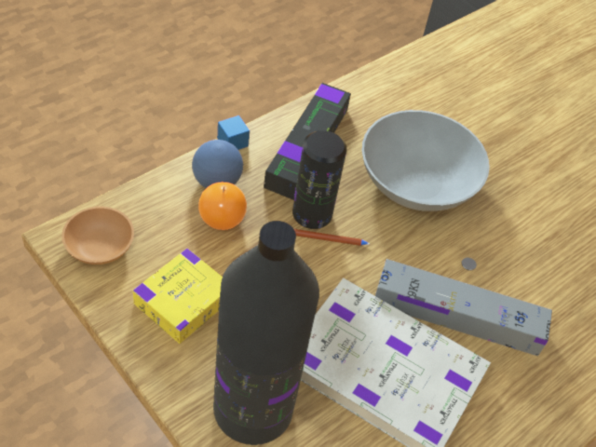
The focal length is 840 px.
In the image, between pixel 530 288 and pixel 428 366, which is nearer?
pixel 428 366

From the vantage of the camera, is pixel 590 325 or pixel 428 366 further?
pixel 590 325

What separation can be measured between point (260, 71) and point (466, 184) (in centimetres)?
137.9

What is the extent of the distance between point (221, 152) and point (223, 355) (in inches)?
13.81

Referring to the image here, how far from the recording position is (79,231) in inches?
40.92

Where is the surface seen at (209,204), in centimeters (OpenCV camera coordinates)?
(-10.9, -2.3, 103.7)

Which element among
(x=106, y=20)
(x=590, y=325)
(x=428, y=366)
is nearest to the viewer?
(x=428, y=366)

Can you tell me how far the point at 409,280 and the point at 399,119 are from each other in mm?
269

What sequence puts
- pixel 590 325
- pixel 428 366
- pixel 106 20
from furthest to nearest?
pixel 106 20, pixel 590 325, pixel 428 366

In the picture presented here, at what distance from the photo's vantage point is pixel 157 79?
92.77 inches

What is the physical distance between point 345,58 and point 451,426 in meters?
1.737

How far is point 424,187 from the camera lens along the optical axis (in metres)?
1.151

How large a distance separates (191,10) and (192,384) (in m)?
1.831

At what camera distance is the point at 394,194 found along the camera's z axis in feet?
3.520

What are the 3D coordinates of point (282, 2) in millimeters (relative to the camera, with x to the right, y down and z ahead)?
(-48, -690, 2631)

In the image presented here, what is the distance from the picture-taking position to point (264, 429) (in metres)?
0.873

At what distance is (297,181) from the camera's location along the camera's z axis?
1.049 meters

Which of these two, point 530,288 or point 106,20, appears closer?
point 530,288

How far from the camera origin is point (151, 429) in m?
1.716

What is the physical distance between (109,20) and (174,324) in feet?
5.739

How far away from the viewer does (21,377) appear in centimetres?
175.7

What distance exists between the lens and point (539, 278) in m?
1.079

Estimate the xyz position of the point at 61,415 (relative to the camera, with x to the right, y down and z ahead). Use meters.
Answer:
(-0.480, 0.391, 1.714)
